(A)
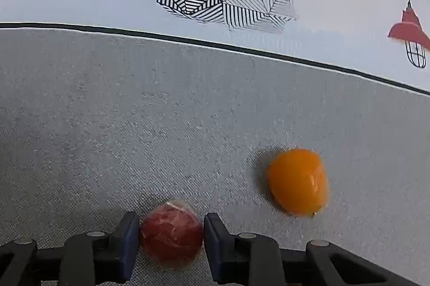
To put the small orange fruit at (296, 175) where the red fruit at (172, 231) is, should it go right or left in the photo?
left

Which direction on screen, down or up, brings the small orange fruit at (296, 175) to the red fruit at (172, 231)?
down

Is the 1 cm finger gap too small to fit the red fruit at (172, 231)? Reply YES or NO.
YES.

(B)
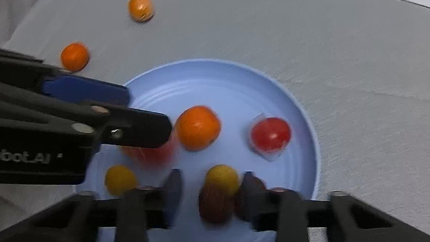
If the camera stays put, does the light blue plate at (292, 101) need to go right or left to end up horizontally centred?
left

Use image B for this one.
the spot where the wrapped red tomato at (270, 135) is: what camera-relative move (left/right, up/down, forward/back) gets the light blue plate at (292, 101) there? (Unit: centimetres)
2.2 to the left, 2.8 down and 1.4 back

